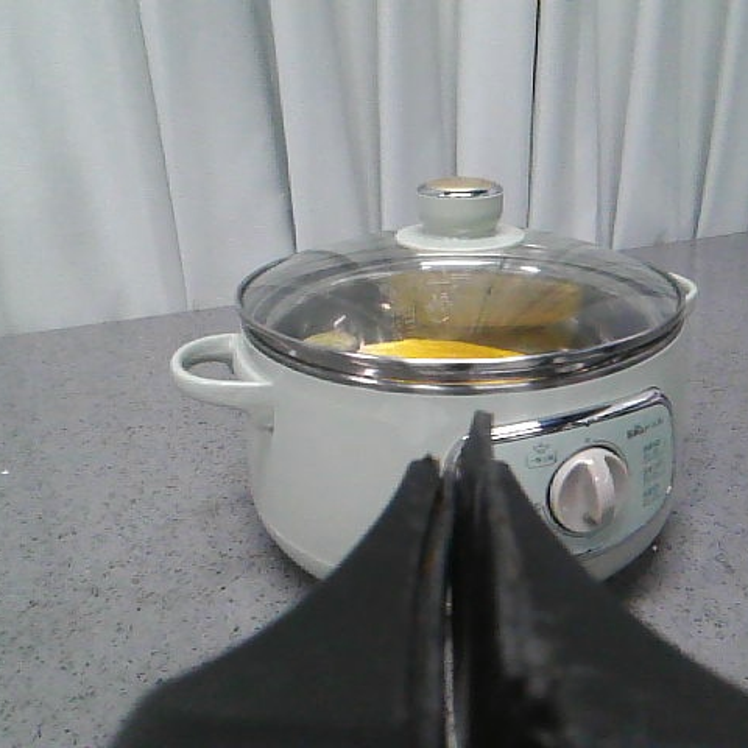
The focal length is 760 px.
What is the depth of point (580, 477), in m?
0.33
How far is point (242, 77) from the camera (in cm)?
73.8
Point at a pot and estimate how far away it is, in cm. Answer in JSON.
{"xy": [366, 354], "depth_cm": 32.0}
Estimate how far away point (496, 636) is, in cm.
7.7
